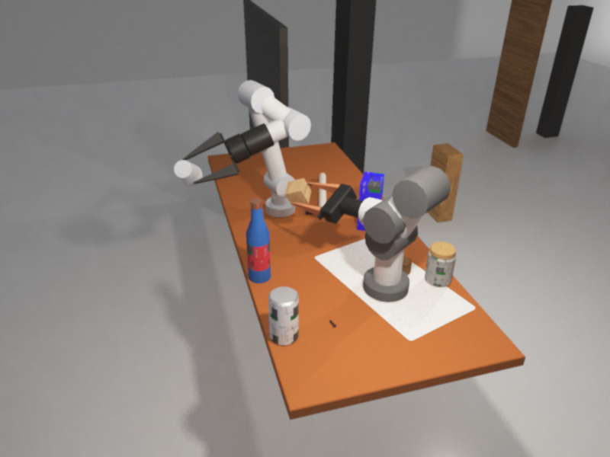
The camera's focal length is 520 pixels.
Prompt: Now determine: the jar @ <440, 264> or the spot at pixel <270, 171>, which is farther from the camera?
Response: The spot at pixel <270, 171>

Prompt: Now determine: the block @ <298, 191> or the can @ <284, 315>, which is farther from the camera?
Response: The block

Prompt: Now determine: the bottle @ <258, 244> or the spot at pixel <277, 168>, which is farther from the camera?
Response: The spot at pixel <277, 168>

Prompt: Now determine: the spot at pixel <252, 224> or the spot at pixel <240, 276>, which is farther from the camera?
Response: The spot at pixel <240, 276>

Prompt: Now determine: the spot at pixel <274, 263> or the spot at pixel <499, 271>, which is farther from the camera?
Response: The spot at pixel <499, 271>

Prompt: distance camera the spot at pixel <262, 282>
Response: 1.37 m

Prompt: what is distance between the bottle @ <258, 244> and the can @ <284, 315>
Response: 0.25 m

